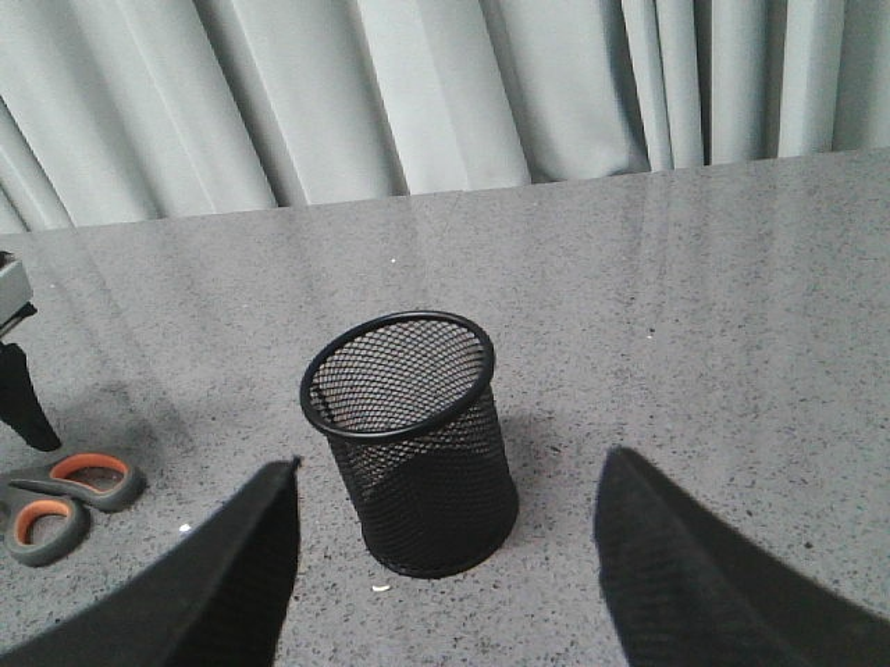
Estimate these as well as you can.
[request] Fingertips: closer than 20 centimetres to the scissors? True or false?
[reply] False.
